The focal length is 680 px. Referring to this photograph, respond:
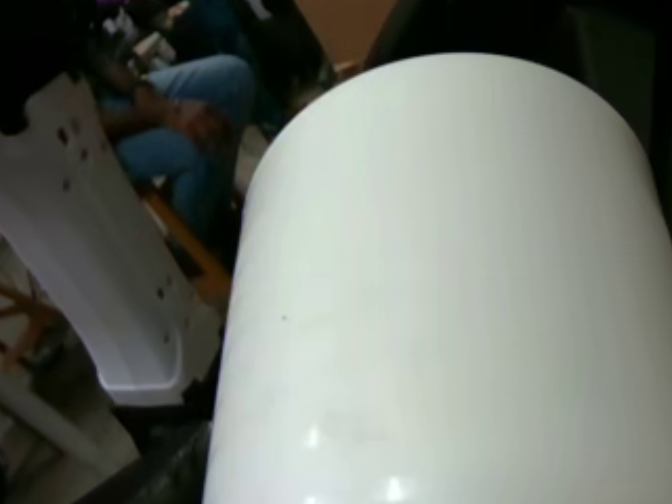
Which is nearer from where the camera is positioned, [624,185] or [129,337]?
[624,185]

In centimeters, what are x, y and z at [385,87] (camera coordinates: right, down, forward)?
(0.7, -2.2, 9.0)

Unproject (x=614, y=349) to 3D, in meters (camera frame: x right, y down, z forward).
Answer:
(0.030, 0.011, 0.069)

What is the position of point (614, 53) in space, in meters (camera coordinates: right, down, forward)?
(0.052, -0.037, 0.120)

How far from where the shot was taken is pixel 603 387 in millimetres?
66

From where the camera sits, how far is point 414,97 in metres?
0.087

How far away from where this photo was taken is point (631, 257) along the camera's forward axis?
0.260ft

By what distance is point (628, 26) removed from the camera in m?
0.123

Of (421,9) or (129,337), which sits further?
(129,337)

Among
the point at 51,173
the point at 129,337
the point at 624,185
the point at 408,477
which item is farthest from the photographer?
the point at 129,337

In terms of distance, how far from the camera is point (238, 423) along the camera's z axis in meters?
0.080

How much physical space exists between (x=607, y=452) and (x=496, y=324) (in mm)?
16

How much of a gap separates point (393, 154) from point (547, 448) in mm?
39

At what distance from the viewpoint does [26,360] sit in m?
2.016

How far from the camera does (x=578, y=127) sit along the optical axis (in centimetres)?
8.8

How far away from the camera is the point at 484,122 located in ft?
0.277

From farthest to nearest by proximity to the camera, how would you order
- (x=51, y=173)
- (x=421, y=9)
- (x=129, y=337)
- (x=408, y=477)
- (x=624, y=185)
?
1. (x=129, y=337)
2. (x=51, y=173)
3. (x=421, y=9)
4. (x=624, y=185)
5. (x=408, y=477)

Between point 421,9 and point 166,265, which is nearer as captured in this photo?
point 421,9

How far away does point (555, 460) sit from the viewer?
6.2 cm

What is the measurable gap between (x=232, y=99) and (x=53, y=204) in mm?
1522

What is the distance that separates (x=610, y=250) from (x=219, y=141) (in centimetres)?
169.2

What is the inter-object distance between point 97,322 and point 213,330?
75 mm

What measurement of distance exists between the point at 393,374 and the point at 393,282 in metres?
0.010
